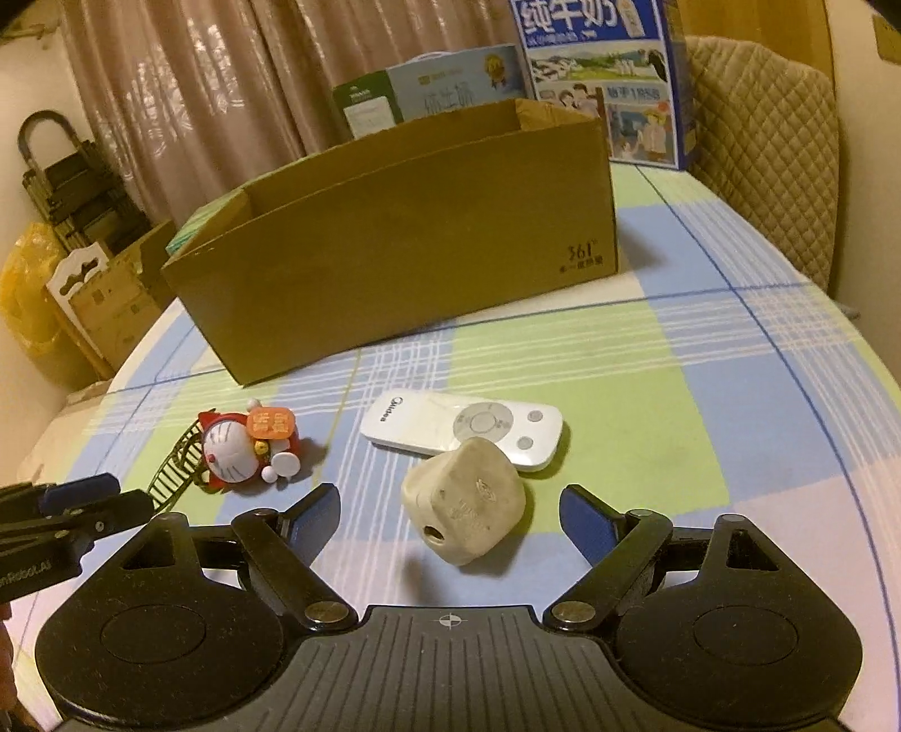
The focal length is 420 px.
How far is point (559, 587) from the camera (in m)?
0.162
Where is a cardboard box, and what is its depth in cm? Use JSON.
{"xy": [420, 222], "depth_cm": 26.7}
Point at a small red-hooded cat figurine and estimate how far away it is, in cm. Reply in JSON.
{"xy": [258, 443], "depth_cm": 23.5}
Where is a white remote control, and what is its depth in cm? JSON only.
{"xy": [427, 423], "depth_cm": 23.4}
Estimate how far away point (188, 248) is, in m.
0.288
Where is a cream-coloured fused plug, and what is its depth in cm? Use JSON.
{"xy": [464, 499], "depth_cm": 16.4}
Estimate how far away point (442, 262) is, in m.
0.290
